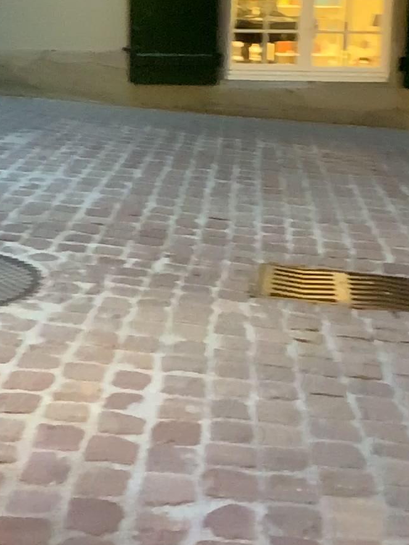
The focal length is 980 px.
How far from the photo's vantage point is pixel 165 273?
2984 millimetres

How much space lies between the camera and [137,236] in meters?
3.36

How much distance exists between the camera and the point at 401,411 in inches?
84.4

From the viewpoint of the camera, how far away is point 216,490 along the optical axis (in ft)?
5.75

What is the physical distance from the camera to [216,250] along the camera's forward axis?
3.29 m

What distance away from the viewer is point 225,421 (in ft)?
6.63

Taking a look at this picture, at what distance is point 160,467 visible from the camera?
182cm

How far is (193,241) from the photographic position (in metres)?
3.36
